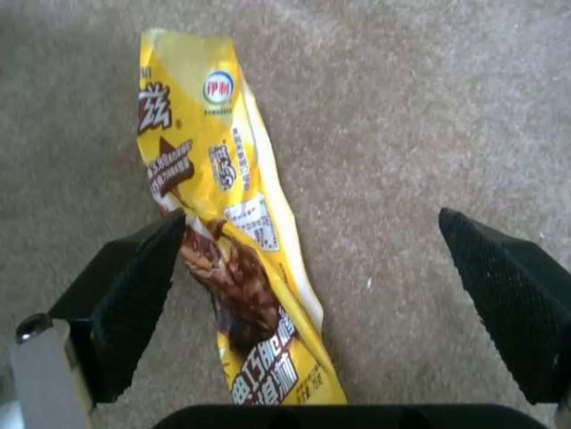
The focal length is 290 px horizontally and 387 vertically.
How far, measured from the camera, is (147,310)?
0.090 m

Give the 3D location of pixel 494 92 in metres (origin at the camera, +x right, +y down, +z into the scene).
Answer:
(0.153, -0.066, 0.213)

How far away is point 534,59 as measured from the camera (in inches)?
8.78

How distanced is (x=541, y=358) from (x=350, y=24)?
0.213m

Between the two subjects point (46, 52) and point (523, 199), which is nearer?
point (523, 199)

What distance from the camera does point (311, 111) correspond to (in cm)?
20.7

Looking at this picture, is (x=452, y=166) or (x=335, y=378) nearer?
(x=335, y=378)

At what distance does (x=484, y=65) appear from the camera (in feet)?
0.725

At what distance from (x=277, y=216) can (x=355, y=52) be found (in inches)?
4.76

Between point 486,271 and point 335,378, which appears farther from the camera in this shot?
point 335,378

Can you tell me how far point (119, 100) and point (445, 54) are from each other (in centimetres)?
24.9

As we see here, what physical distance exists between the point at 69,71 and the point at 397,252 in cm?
26.0

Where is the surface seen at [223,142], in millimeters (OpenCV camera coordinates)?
(-40, -32, 179)

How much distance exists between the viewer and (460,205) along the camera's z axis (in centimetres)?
18.4

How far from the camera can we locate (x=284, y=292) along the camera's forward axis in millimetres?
151

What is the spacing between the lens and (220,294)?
152 millimetres

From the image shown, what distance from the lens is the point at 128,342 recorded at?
0.080 metres

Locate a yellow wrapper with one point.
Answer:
[232,226]
